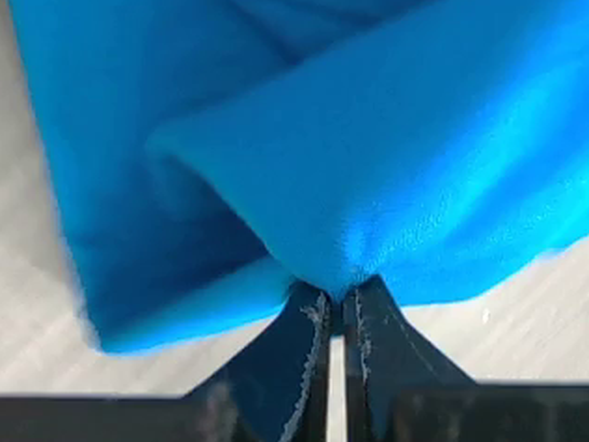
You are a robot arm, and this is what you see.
**Question:** Estimate depth: the surface at <157, 138>. Give it in inches. No need to be exact. Say it as you would aloud.
**Answer:** eight inches

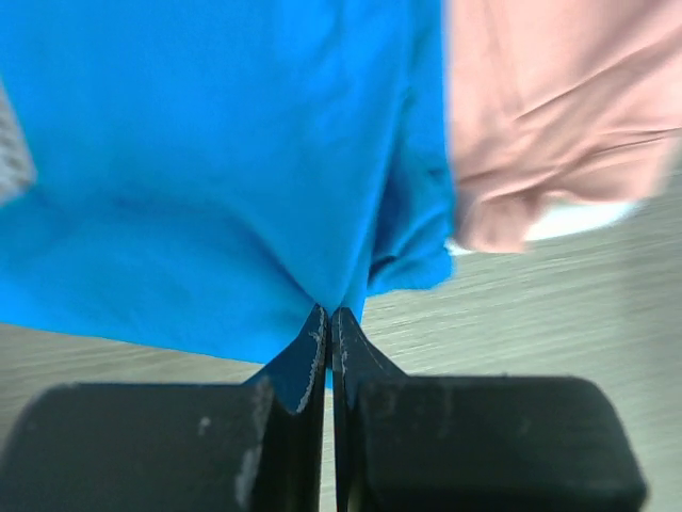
**Question:** Estimate depth: the surface at <286, 229>. Give it in inches. No need to be exact. Say it as you would aloud.
**Answer:** eight inches

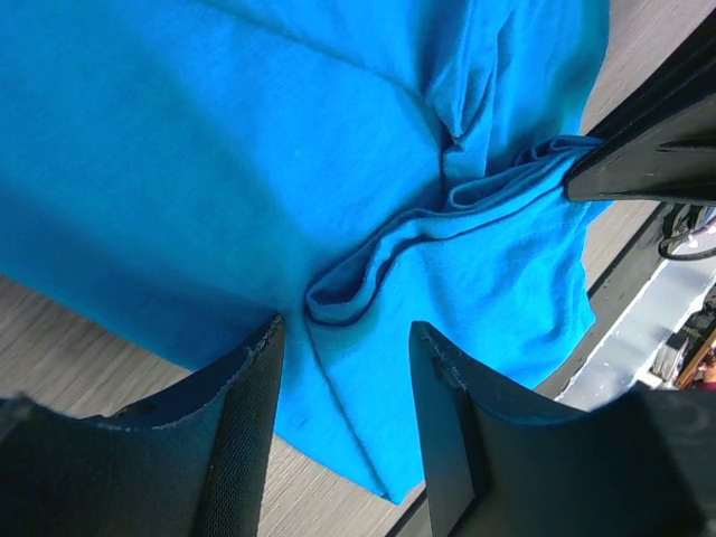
**Question:** Estimate depth: the surface at <482, 278>. Give it in inches. No need to be exact. Say it as you would aloud.
**Answer:** seven inches

